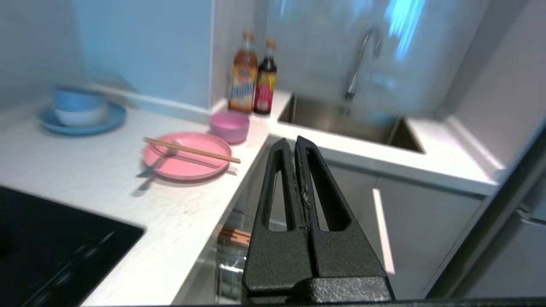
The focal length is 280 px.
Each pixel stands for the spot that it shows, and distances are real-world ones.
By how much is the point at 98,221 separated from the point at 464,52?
139.6cm

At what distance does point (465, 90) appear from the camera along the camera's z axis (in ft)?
3.574

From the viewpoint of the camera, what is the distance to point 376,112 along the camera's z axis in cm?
128.2

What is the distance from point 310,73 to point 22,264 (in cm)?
121.8

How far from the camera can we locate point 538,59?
731mm

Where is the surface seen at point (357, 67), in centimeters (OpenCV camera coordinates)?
(38.6, -40.9, 125.2)

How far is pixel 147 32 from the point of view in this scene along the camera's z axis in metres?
0.751

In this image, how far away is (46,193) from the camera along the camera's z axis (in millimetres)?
512

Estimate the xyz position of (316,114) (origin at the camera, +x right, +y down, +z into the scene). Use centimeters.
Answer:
(21.8, -21.6, 137.2)

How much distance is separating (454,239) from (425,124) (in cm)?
45.9

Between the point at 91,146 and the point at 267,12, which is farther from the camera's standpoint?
the point at 267,12

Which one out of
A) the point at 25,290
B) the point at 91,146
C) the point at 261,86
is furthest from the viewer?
the point at 261,86

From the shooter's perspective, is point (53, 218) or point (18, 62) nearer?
point (53, 218)

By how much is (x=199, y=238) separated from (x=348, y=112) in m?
1.046

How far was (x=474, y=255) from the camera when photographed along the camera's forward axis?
89.4 cm

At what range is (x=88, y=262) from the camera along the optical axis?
0.397m

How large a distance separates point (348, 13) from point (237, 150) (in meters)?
0.840

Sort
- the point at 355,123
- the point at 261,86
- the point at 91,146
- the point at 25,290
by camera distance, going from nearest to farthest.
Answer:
1. the point at 25,290
2. the point at 91,146
3. the point at 261,86
4. the point at 355,123

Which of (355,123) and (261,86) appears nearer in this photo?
(261,86)

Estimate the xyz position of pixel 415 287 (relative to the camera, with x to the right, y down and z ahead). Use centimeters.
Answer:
(54.6, 49.8, 105.1)

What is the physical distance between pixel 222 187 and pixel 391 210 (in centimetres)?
60.3

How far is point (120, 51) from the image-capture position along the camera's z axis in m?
0.799

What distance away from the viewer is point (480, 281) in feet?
2.860
